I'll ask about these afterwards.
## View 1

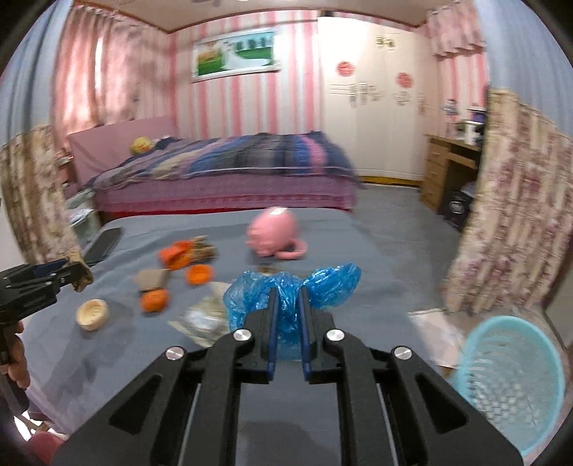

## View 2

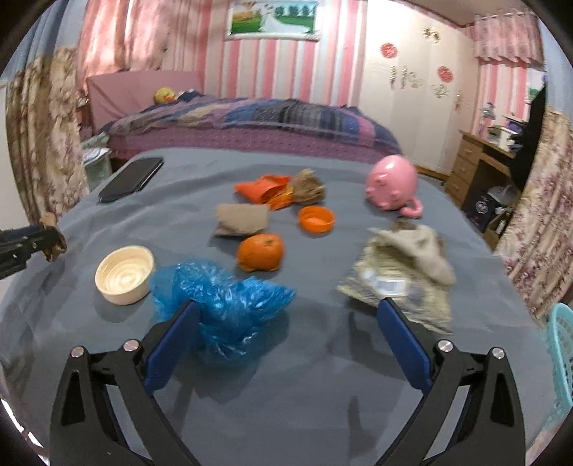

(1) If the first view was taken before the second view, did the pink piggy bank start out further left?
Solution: yes
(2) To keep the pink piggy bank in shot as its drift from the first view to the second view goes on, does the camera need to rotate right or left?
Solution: right
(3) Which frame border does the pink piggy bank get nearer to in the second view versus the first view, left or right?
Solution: right
